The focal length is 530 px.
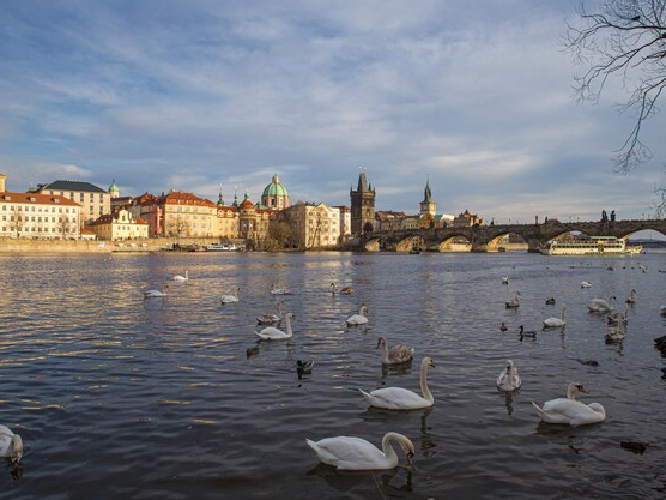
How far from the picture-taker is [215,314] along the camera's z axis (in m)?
21.3

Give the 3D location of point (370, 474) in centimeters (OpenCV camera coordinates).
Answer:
(48, 283, 675)

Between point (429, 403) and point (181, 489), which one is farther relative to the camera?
point (429, 403)

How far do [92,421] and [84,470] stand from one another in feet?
6.15

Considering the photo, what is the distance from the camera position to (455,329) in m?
18.0

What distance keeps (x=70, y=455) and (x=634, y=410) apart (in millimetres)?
8958

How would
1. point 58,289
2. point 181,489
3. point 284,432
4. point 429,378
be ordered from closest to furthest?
1. point 181,489
2. point 284,432
3. point 429,378
4. point 58,289

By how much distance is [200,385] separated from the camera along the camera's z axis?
10.6 m

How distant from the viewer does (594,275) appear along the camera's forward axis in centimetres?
5039

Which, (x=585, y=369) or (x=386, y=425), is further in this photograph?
(x=585, y=369)

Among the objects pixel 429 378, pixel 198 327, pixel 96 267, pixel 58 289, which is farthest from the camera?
pixel 96 267

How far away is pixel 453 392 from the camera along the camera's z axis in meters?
10.3

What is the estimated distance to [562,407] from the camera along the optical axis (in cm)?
847

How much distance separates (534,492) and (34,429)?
7131 mm

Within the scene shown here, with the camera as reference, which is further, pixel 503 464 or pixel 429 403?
pixel 429 403

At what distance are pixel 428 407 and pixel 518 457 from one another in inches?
82.1

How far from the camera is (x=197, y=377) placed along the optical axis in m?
11.3

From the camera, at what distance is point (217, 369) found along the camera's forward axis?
39.1 feet

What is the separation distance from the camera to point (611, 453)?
7.36m

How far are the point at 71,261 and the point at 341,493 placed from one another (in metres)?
71.9

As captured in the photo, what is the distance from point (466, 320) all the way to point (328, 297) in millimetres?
10020

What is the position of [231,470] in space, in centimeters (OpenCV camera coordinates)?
(-128, 280, 680)

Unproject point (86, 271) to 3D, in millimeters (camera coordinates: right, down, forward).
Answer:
(-22564, 1989, 49394)
